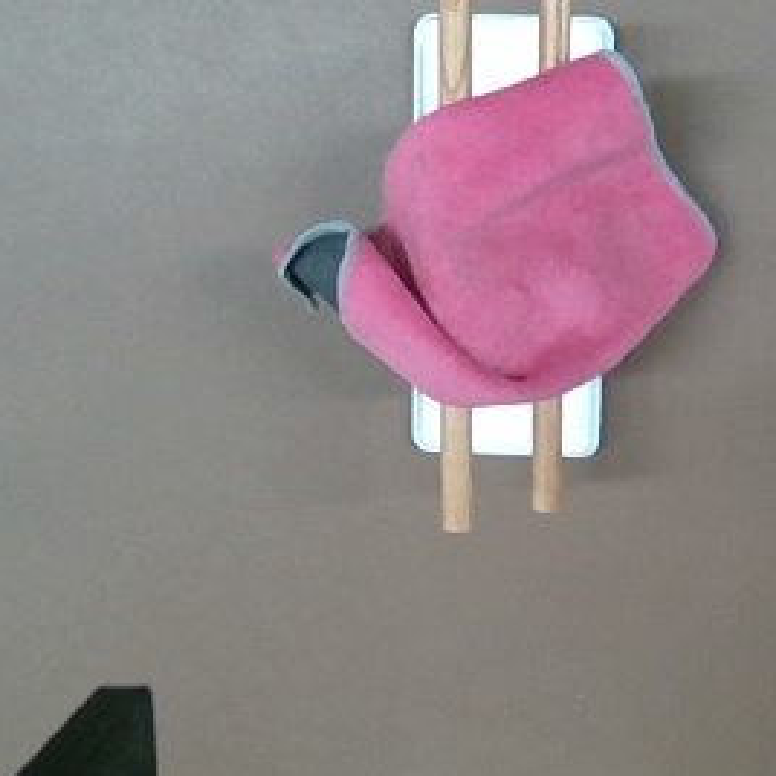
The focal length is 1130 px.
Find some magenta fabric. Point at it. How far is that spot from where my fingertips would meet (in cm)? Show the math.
Where the fingertips would meet: at (488, 761), depth: about 16.4 cm
Magenta fabric: at (534, 244), depth: about 51.1 cm
Forward = object depth - fingertip depth = 51.1 - 16.4 = 34.7 cm
Right of the fingertips: about -0.1 cm
Down from the fingertips: about -10.4 cm
Straight-line distance = sqrt(forward^2 + right^2 + down^2) = sqrt(34.7^2 + (-0.1)^2 + (-10.4)^2) = 36.2 cm
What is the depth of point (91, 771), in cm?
13.1
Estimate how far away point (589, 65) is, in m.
0.495
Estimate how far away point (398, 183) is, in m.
0.498
